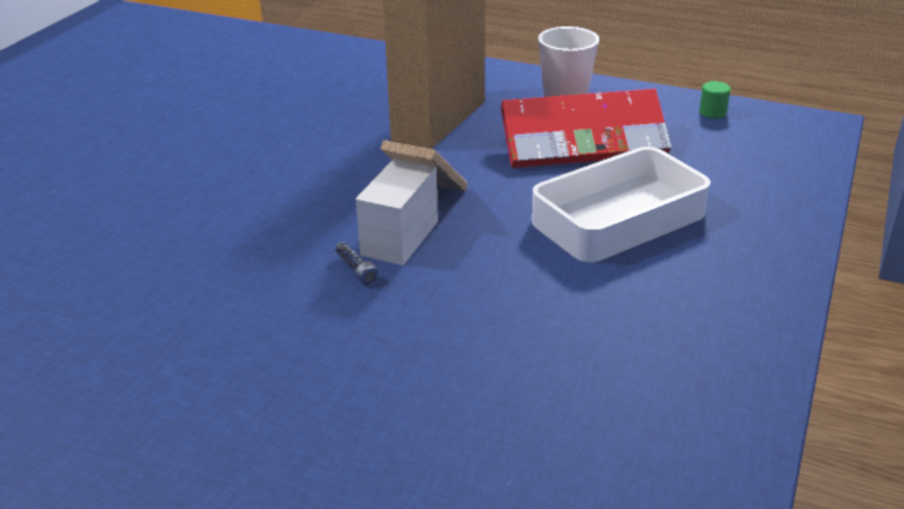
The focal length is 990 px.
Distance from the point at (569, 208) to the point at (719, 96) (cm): 26.5
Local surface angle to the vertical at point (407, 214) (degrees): 0
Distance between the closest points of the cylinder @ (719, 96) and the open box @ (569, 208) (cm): 15.7
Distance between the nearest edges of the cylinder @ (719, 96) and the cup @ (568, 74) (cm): 12.4
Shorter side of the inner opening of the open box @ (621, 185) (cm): 8.4
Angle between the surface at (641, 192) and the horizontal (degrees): 0
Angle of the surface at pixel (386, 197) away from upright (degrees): 89
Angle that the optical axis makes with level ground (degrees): 35
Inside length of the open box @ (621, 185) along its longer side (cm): 14.6
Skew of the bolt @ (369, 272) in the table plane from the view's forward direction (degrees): 33
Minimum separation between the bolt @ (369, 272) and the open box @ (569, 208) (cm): 16.4
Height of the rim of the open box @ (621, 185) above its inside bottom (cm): 3.1
